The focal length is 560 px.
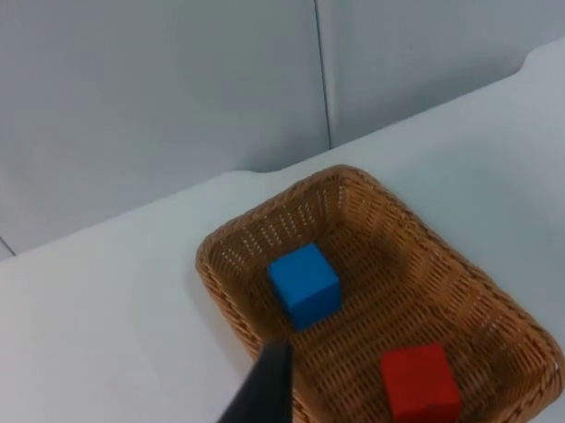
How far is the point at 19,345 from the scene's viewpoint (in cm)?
57.3

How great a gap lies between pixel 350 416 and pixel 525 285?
0.211 m

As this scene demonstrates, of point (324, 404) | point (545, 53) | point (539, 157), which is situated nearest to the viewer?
point (324, 404)

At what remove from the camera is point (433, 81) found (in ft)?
2.380

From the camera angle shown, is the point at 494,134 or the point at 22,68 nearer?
the point at 22,68

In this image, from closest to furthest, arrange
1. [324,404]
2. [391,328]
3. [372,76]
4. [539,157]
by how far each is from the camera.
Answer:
1. [324,404]
2. [391,328]
3. [539,157]
4. [372,76]

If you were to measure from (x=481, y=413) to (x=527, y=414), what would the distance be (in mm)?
57

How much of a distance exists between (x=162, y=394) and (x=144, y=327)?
7.6 cm

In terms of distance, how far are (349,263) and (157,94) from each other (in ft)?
0.846

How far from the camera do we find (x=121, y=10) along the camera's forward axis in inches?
19.86

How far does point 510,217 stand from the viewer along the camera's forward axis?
0.589 meters

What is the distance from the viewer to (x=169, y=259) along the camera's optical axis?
615 millimetres

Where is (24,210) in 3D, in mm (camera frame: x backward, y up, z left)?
(-611, 1, 275)

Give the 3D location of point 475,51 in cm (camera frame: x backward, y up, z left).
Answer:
(-71.8, 20.1, -24.2)

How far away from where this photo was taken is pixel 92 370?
543 millimetres

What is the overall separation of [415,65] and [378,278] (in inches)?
11.38

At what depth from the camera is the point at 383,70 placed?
0.677 m

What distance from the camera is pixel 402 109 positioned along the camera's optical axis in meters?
0.738

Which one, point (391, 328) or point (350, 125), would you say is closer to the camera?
point (391, 328)

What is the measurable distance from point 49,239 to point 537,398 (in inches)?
20.53

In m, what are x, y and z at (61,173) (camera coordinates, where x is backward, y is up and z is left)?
(-0.596, 0.039, 0.230)

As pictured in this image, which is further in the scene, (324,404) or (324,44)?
(324,44)

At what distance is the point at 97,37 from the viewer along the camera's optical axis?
1.680 feet
